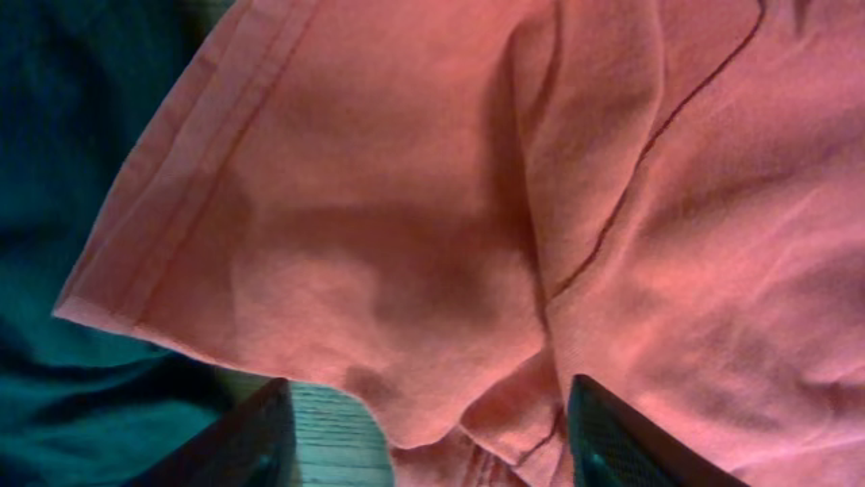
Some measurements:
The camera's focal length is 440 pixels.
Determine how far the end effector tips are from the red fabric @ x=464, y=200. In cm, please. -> The fingertips are 6.2cm from the red fabric @ x=464, y=200.
